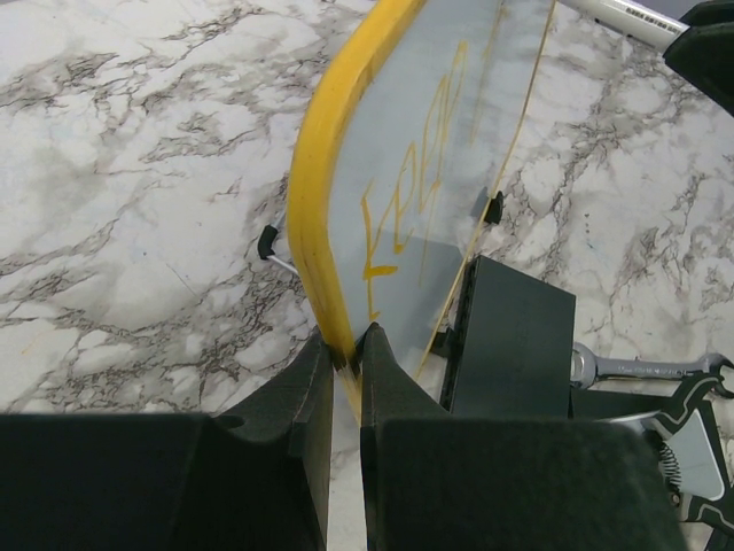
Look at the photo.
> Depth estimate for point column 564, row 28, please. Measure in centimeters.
57.5 centimeters
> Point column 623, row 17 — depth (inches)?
6.1 inches
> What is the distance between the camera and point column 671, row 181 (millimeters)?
539 millimeters
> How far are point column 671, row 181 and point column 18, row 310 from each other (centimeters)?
65.4 centimeters
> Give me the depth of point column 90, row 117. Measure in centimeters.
33.0 centimeters
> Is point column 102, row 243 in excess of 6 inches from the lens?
yes
